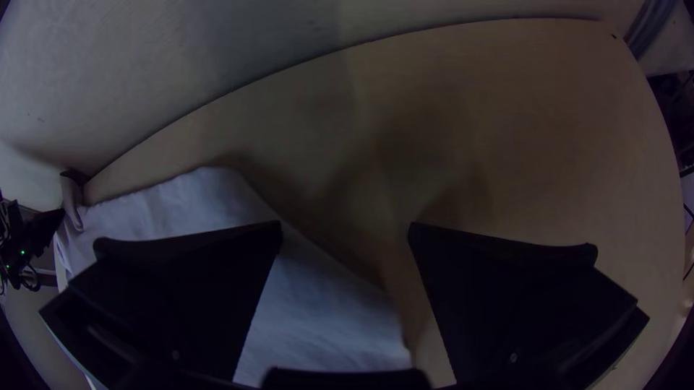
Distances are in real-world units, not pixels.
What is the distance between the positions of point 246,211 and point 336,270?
6.1cm

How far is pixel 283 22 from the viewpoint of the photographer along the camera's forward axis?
0.14m

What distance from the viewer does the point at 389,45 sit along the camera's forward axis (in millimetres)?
143

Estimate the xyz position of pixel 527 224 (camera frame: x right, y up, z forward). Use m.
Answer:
(0.092, -0.030, 0.098)

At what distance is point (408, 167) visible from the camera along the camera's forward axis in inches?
4.77

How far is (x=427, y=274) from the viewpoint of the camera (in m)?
0.09

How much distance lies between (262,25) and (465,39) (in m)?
0.13

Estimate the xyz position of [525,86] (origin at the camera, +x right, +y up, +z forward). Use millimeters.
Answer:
(108, 47, 115)

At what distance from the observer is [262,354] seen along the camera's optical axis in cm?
10.9

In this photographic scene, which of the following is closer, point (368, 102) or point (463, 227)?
point (463, 227)

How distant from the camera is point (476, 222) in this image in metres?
0.11

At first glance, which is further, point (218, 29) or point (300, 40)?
point (300, 40)

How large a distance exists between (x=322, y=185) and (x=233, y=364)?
0.320 feet

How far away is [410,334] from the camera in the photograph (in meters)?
0.10

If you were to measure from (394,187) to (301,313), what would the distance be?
0.08 metres

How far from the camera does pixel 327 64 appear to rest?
5.89 inches

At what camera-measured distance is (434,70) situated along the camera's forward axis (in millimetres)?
131

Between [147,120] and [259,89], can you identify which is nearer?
[259,89]

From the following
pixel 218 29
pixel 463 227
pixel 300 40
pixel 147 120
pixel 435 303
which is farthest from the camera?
pixel 147 120

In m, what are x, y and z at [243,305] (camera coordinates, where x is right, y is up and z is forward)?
(-0.039, -0.053, 0.077)

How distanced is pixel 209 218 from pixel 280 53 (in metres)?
0.12

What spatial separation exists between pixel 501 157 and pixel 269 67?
0.17m

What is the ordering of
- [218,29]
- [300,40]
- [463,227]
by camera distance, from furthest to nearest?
[300,40], [218,29], [463,227]
